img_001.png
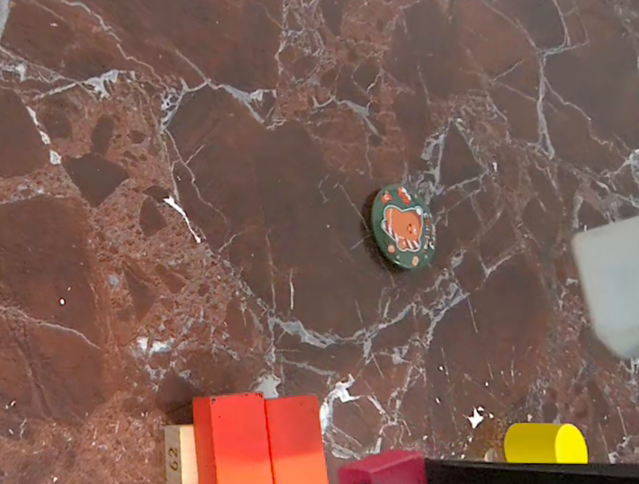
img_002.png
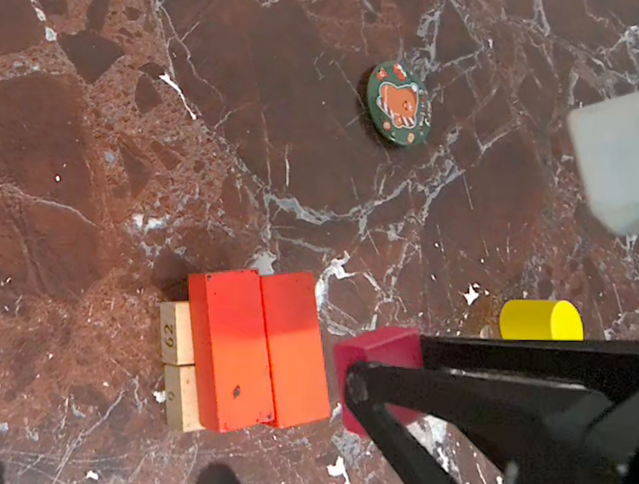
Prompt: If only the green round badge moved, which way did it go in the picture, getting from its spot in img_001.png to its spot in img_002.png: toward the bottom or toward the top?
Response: toward the top

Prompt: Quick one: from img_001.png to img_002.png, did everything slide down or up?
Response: up

